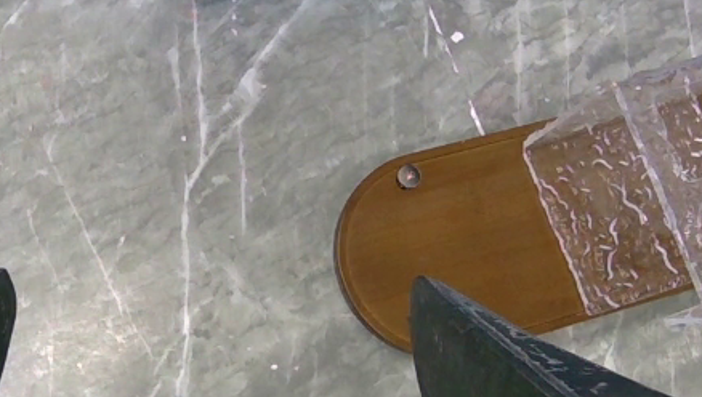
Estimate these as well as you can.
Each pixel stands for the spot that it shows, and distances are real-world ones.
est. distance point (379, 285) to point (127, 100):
16.2 cm
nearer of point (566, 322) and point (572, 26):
Point (566, 322)
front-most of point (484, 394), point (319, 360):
Point (484, 394)
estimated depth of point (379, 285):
33.3 cm
